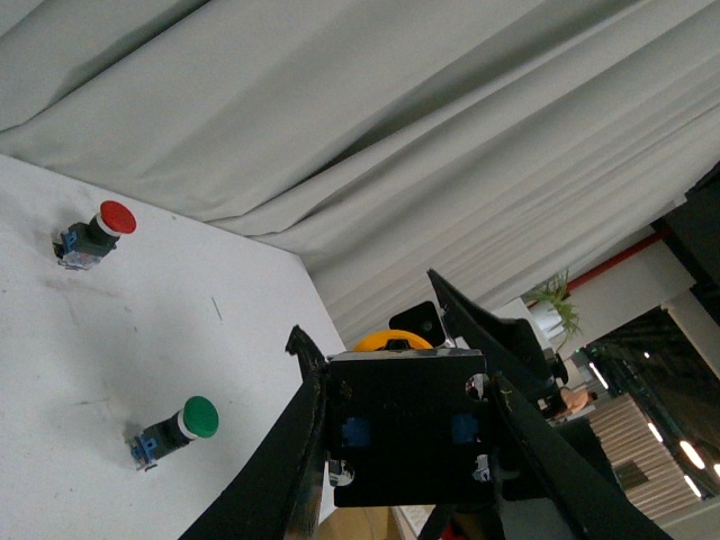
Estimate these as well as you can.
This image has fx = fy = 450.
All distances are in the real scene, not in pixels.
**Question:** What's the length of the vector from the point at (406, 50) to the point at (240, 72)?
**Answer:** 20.7 cm.

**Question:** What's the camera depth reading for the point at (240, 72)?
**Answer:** 45.9 cm.

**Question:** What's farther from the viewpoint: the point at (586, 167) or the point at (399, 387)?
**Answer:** The point at (586, 167).

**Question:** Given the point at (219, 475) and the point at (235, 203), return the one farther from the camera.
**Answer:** The point at (235, 203).

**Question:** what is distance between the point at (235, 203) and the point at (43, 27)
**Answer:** 35.7 cm.

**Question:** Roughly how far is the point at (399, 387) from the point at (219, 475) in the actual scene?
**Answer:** 45.1 cm.

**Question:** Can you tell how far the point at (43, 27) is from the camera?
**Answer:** 33.9 cm.

